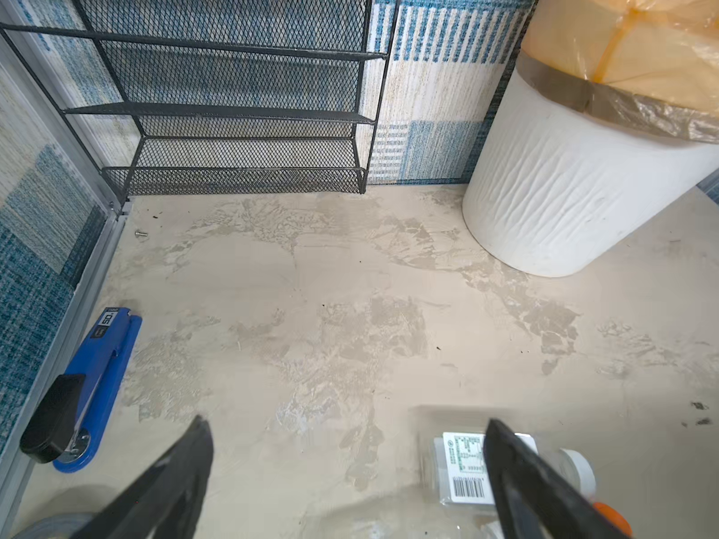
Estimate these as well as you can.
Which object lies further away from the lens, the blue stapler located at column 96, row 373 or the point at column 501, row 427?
The farther one is the blue stapler located at column 96, row 373.
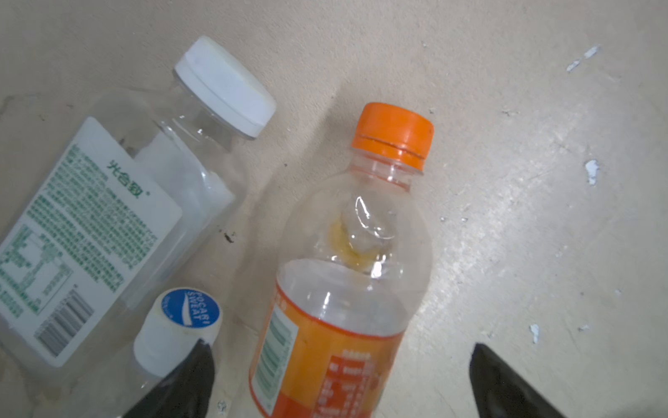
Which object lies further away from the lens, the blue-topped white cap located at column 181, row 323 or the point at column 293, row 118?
The farther one is the point at column 293, row 118.
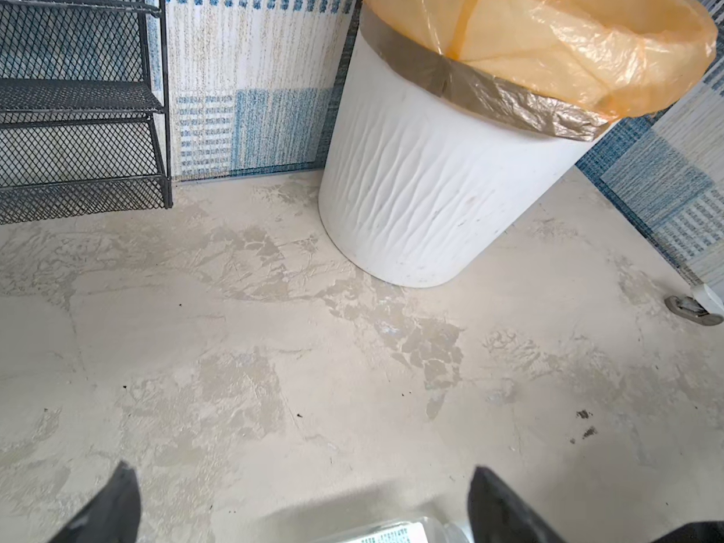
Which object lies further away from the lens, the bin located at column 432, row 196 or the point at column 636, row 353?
The farther one is the point at column 636, row 353.
